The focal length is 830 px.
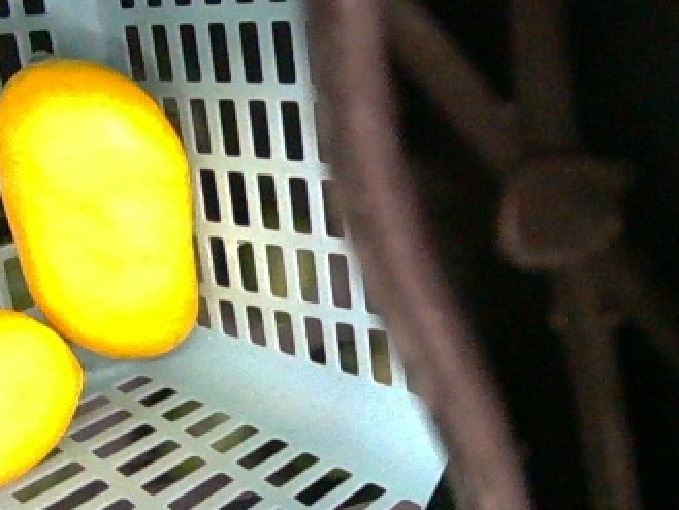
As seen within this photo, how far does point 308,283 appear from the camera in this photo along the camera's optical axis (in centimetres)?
30.0

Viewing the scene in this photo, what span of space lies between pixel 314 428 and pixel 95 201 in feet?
0.355

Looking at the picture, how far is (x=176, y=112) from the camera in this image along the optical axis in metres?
0.315

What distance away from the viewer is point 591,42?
0.065 m

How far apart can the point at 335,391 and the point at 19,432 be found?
0.344 feet

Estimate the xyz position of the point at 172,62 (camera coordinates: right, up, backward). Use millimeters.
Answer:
(-59, 69, -307)

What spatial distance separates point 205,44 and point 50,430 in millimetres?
141

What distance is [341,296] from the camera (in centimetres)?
29.5

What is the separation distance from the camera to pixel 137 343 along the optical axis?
1.038 feet

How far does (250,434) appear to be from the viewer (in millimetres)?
302

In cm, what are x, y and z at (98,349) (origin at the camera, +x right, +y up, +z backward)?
(-8.7, -3.5, -31.4)

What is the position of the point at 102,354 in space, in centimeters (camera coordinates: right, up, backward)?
(-8.8, -3.7, -32.2)

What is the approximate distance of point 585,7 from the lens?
0.064 metres

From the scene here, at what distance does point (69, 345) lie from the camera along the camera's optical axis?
32.5 cm

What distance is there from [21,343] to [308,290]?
0.095 m

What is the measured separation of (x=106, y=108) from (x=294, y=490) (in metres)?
0.139

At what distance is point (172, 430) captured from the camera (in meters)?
0.308

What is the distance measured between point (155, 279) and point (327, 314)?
0.208ft
